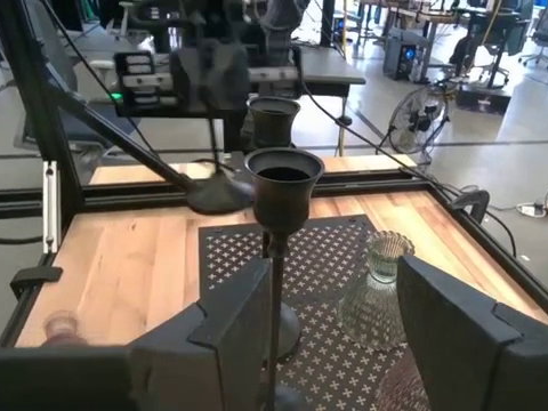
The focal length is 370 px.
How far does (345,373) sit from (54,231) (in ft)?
1.773

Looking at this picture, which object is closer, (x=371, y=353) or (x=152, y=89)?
(x=371, y=353)

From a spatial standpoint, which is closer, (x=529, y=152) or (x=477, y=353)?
(x=477, y=353)

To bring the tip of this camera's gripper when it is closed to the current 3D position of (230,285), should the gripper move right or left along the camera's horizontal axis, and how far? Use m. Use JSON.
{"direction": "left", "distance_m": 0.029}

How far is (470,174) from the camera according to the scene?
8.944 feet

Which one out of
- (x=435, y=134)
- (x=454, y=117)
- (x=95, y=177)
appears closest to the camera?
(x=95, y=177)

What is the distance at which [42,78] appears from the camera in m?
0.578

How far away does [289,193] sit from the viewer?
0.491ft

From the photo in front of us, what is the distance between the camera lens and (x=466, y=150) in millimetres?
3082

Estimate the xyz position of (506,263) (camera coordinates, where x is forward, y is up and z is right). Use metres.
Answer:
(0.603, -0.099, 0.398)

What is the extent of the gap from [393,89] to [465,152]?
5.612 feet

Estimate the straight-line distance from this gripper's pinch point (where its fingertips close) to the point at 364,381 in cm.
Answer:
22.9

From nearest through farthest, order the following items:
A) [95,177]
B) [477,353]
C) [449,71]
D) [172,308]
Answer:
1. [477,353]
2. [172,308]
3. [95,177]
4. [449,71]

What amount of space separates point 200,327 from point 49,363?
30 mm

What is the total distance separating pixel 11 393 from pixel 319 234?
0.640m

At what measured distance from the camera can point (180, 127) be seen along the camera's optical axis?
330.8 cm

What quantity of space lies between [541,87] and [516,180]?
3242mm

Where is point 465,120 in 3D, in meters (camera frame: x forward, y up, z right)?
(3.683, 0.881, 1.980)

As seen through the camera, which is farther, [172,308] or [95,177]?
[95,177]

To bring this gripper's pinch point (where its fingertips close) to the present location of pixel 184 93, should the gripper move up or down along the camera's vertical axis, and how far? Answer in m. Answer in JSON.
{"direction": "up", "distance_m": 0.128}

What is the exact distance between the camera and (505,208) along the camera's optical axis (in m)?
2.330

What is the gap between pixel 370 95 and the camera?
4246mm

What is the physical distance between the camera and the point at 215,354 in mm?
55

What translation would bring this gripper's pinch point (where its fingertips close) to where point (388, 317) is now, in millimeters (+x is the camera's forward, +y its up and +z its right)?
(224, -84, 86)

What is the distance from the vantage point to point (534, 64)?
5.493m

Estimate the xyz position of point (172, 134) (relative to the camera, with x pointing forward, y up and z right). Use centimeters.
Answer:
(317.7, 59.6, -83.6)

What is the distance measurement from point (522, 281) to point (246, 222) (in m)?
0.483
